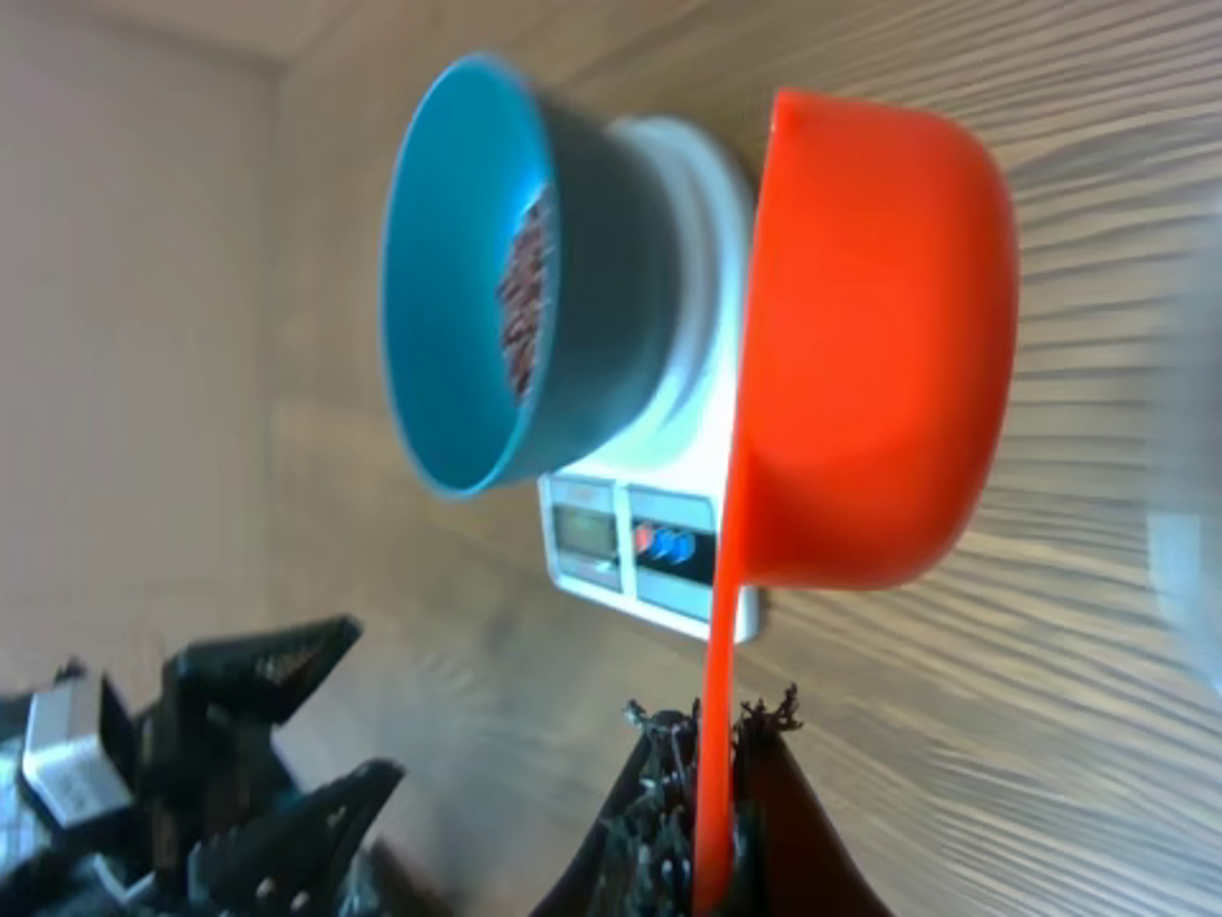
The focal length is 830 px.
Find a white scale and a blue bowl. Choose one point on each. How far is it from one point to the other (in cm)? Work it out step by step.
White scale: at (632, 500), depth ~ 37.4 cm
Blue bowl: at (497, 149), depth ~ 36.2 cm
Offset in the image plane ~ 16.6 cm
Depth offset = 37.4 - 36.2 = 1.2 cm
Distance = sqrt(offset in the image plane**2 + depth offset**2) = sqrt(16.6**2 + 1.2**2) = 16.6 cm
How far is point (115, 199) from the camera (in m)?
0.85
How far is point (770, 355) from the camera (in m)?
0.09
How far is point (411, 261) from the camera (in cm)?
38.4
